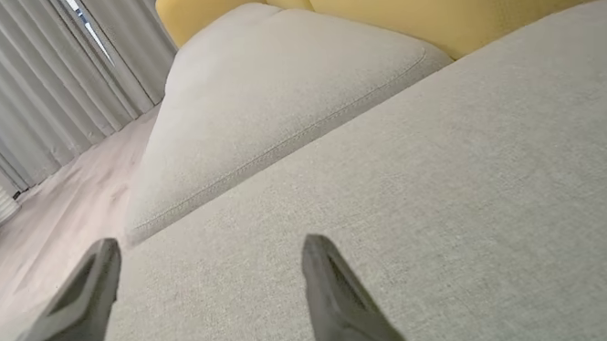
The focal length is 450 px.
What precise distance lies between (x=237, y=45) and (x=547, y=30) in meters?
0.975

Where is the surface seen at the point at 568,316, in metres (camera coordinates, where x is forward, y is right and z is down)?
(0.205, 0.108, 0.061)

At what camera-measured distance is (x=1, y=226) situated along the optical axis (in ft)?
9.514

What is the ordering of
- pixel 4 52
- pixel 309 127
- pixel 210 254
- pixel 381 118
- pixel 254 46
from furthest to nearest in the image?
pixel 4 52
pixel 254 46
pixel 309 127
pixel 381 118
pixel 210 254

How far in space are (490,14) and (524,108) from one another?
1.044 feet

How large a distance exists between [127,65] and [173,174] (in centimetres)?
317.8

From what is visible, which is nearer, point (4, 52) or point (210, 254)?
point (210, 254)

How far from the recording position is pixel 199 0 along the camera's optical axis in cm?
266.3

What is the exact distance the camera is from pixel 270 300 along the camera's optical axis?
28.2 centimetres

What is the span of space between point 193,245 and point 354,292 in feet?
1.064

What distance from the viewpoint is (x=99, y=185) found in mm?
2424

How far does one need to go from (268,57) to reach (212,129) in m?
0.299

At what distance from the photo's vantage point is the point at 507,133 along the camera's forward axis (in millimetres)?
332

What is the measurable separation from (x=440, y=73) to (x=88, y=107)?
11.942 feet

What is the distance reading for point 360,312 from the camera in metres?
0.084

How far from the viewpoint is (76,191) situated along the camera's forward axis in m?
2.563

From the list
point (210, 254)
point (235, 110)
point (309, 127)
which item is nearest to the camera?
point (210, 254)

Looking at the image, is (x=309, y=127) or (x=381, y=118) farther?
(x=309, y=127)

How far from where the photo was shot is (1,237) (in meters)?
2.652

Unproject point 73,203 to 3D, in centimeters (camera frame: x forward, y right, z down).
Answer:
(238.6, -131.2, 18.1)

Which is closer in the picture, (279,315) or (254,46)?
(279,315)

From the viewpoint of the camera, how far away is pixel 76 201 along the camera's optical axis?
2.375 metres

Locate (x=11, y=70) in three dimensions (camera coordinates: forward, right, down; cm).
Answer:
(334.8, -235.8, -84.4)
